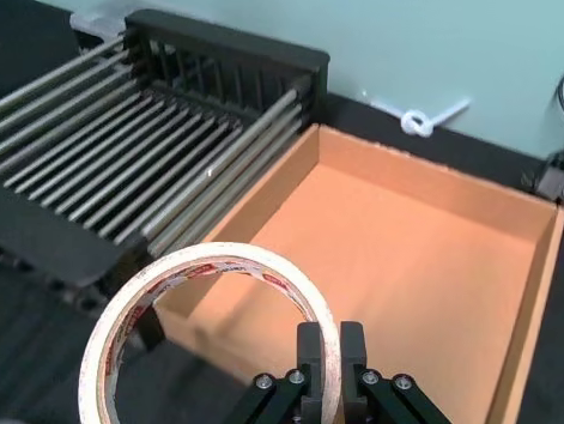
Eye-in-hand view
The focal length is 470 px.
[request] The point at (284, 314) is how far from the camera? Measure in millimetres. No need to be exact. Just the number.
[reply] 312
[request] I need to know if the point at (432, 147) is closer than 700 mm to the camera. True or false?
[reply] True
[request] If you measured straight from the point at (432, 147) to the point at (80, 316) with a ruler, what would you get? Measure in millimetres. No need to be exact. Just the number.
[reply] 317
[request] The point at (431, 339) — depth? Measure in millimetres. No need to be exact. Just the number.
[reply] 292
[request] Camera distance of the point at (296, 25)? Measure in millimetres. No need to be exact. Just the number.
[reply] 477
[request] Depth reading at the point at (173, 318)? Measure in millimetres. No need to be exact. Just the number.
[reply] 277
